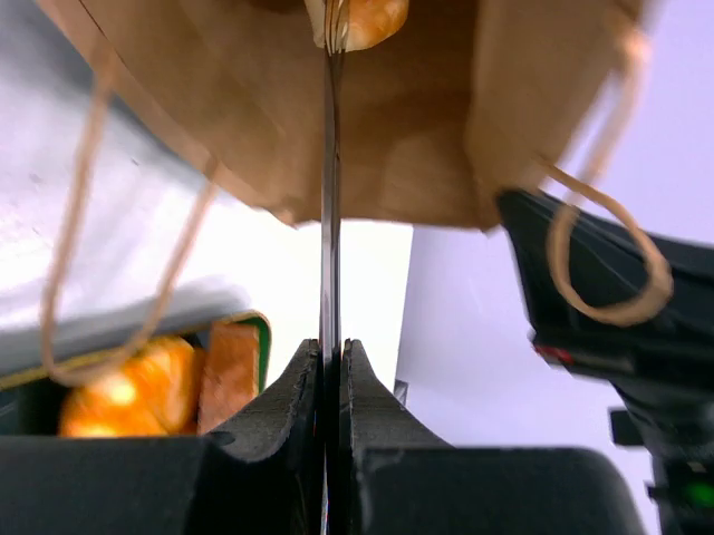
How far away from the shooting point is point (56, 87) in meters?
0.164

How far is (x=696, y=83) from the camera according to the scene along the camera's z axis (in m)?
0.456

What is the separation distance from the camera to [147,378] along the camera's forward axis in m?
0.200

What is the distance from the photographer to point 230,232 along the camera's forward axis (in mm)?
272

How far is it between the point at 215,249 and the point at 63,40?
0.128 m

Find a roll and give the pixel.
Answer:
(359,20)

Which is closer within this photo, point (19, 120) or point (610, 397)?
point (19, 120)

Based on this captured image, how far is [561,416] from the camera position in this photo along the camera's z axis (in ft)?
2.146

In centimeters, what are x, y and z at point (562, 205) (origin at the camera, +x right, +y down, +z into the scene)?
(9.3, -3.1, 20.2)

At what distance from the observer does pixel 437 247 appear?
649 millimetres

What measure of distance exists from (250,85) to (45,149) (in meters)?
0.099

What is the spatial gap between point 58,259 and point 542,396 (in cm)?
65.1

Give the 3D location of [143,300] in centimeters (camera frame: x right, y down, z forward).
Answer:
(-11.5, 1.5, 22.5)

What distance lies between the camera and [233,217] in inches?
10.68

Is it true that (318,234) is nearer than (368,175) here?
No

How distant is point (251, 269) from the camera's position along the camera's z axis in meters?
0.300

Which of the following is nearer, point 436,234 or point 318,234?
point 318,234

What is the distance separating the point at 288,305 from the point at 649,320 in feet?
0.820
